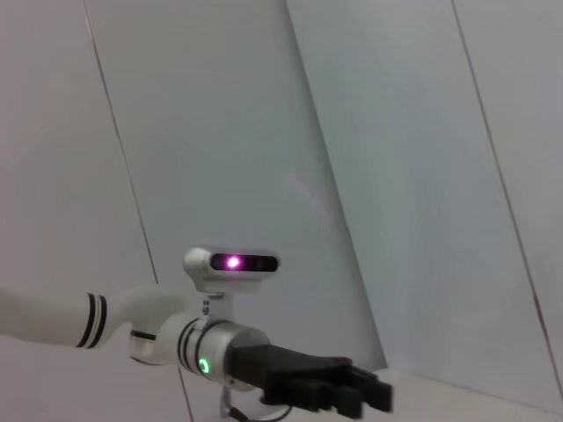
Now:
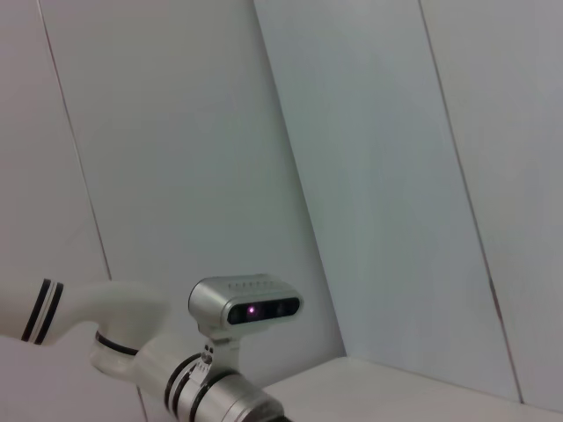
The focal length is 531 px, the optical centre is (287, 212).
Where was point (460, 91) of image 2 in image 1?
[500, 110]
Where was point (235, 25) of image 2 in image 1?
[274, 45]
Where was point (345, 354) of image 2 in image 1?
[386, 366]
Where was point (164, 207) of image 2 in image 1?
[209, 222]
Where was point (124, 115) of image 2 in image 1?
[171, 135]
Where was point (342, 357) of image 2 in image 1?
[383, 369]
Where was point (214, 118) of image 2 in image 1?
[255, 135]
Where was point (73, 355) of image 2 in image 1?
[125, 365]
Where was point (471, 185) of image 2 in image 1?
[512, 201]
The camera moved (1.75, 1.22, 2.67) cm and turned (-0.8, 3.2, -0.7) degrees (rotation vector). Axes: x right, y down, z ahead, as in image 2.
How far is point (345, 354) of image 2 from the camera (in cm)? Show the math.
In image 1: (386, 366)
Lens distortion: small
Corrected for the turn = (386, 366) rotated by (0.8, -3.2, 0.7) degrees = (353, 358)
Disparity in x = 353 - 345 = 8 px, too small to triangulate
Depth ~ 104.5 cm
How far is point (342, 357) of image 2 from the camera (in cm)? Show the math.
In image 1: (383, 369)
Lens distortion: small
Corrected for the turn = (383, 369) rotated by (0.8, -3.2, 0.7) degrees = (350, 361)
Disparity in x = 350 - 342 = 8 px, too small to triangulate
Depth ~ 102.7 cm
